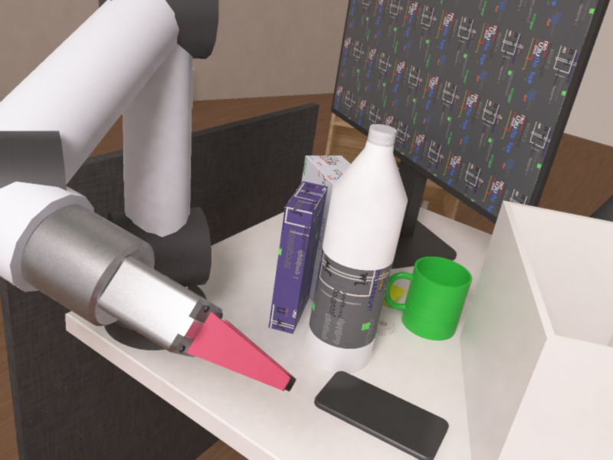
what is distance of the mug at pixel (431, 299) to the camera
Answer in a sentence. The distance between the lens and the mug at pixel (431, 299) is 32.3in.
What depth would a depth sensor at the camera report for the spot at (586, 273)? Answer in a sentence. Seen from the camera, the spot at (586, 273) lies at a depth of 30.6in.
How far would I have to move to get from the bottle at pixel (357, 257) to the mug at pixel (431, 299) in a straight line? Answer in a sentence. The segment joining the bottle at pixel (357, 257) and the mug at pixel (431, 299) has a length of 7.6in.
